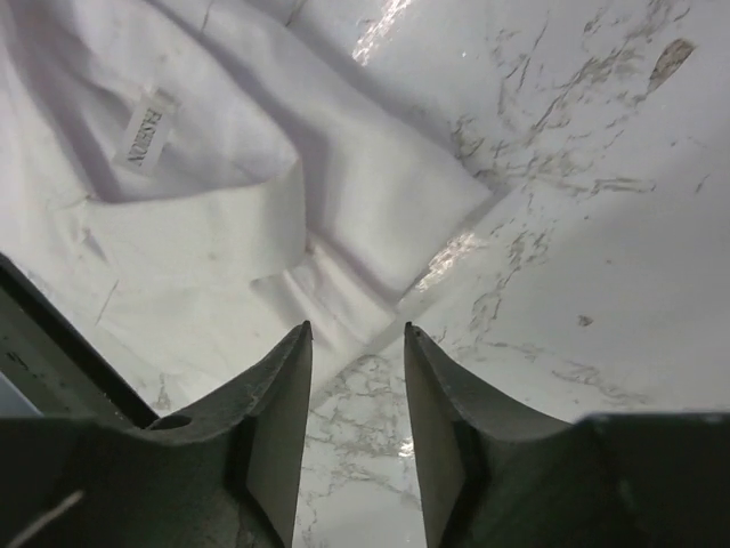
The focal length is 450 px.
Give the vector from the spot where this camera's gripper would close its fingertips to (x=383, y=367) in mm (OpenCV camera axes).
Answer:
(13, 28, 88)

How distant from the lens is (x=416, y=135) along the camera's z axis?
178 millimetres

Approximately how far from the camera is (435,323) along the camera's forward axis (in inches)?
8.34

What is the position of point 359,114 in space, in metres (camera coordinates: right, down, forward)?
(-0.001, -0.065, 0.182)

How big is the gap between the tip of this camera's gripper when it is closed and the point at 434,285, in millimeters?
67

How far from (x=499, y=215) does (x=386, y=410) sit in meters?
0.129

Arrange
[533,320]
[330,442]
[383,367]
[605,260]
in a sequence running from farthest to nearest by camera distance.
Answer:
[330,442], [383,367], [533,320], [605,260]

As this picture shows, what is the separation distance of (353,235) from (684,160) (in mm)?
128

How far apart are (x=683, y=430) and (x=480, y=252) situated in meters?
0.158

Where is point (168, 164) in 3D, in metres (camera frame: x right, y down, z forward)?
(-0.084, -0.048, 0.192)

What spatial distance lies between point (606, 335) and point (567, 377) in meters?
0.027

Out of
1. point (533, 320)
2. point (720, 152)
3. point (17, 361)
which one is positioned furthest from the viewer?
point (17, 361)

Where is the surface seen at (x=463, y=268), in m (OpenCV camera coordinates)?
(0.044, -0.003, 0.194)

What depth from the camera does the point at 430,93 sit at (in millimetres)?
169

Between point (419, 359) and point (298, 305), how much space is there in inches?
3.96

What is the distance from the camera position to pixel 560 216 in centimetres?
16.9

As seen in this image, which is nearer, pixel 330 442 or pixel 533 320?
pixel 533 320

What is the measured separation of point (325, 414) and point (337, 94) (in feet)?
0.602

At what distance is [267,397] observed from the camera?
0.287 ft

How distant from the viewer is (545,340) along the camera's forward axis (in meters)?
0.193

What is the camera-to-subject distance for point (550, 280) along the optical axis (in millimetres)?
181

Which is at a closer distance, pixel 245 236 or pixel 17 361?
pixel 245 236

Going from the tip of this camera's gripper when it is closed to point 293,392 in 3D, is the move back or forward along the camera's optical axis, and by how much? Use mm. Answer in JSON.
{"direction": "back", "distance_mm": 41}

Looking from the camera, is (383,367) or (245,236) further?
(383,367)

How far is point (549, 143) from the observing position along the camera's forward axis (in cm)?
16.0

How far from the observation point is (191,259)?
19.3 cm

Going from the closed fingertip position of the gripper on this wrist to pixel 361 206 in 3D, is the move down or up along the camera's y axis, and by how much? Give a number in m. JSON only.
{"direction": "up", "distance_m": 0.051}
